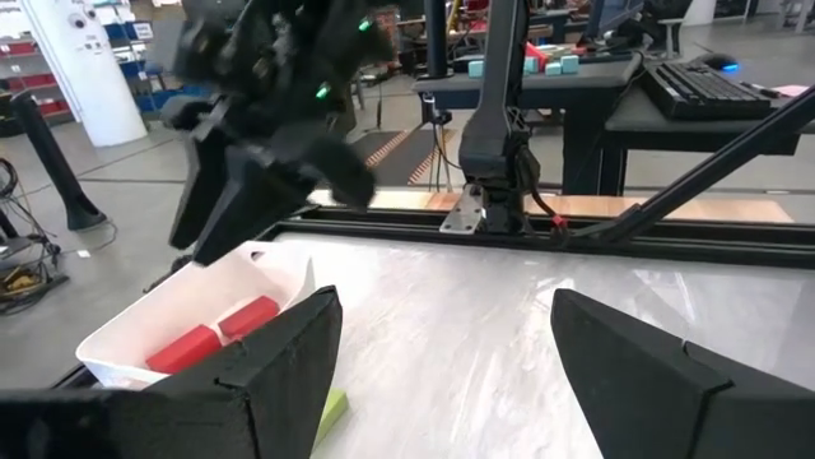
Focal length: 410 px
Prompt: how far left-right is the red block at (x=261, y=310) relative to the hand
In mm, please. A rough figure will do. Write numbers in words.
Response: Left: one hundred eighty-one millimetres.

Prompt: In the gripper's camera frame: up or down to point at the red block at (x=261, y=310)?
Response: Down.

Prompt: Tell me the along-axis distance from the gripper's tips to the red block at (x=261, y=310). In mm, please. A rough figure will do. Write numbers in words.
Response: Three hundred thirteen millimetres.

